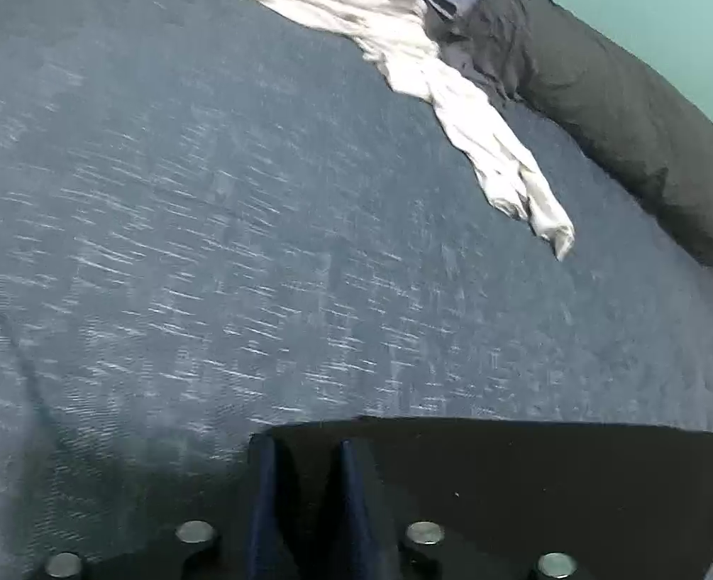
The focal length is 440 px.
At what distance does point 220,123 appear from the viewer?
0.769ft

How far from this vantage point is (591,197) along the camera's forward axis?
574mm

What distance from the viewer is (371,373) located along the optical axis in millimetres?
190

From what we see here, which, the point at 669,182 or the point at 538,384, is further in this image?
the point at 669,182

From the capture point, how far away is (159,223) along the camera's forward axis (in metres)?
0.176

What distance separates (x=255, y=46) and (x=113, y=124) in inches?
6.64

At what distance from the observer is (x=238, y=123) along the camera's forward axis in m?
0.241

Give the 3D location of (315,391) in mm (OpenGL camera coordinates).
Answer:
(-16, -40, -170)

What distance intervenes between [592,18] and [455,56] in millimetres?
604

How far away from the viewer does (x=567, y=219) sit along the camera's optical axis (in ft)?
1.247

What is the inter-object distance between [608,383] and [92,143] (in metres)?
0.398

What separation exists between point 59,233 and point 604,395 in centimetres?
37.2

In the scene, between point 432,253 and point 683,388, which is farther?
point 683,388

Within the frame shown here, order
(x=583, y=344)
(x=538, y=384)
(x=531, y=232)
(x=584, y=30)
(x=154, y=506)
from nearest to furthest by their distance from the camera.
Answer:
1. (x=154, y=506)
2. (x=538, y=384)
3. (x=583, y=344)
4. (x=531, y=232)
5. (x=584, y=30)

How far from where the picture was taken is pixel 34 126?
167mm

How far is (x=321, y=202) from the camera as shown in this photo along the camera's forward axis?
0.235m

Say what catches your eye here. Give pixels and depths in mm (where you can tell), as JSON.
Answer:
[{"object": "blue bedspread", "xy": [164, 245], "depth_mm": 171}, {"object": "black garment", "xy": [519, 487]}]

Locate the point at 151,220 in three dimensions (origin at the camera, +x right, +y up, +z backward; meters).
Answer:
(-0.088, 0.032, -0.174)
